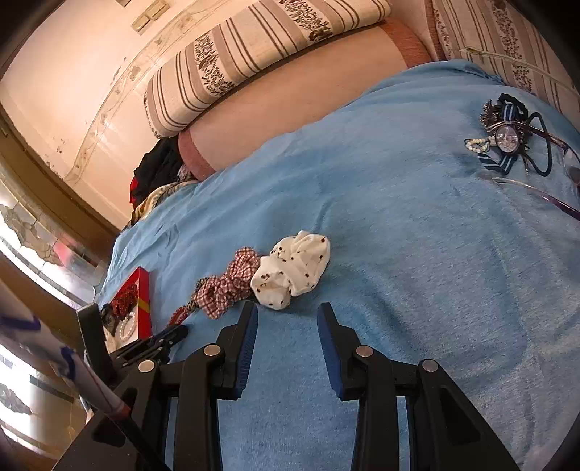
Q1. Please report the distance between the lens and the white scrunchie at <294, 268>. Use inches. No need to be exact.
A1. The camera is 7 inches from the white scrunchie at <294, 268>.

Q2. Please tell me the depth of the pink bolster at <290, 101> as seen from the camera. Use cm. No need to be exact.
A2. It's about 47 centimeters away.

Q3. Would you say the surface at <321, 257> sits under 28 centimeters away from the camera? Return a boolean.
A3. True

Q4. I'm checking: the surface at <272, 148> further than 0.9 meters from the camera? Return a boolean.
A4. False

